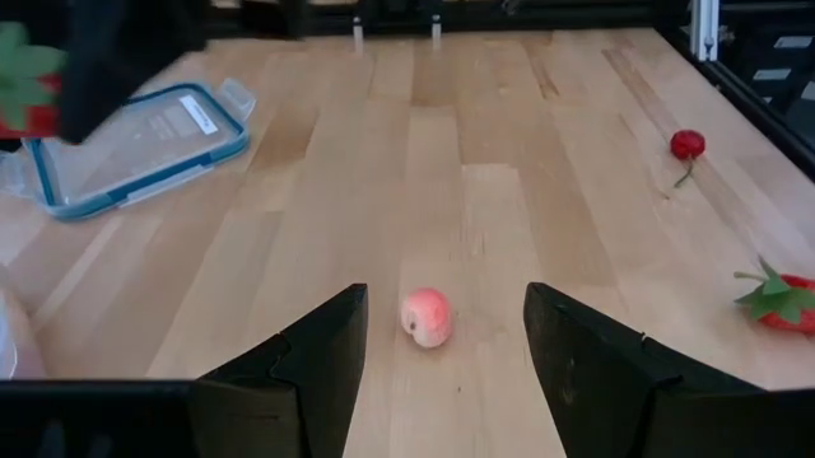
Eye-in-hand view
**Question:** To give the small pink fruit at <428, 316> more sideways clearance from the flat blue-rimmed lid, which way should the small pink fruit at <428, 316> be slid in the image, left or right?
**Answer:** right

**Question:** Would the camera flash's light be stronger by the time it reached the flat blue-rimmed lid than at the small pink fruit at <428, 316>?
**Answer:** no

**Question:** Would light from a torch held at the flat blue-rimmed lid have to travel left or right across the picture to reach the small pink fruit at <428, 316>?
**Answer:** right

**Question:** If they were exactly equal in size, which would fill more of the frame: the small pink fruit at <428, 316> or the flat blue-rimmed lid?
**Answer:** the small pink fruit

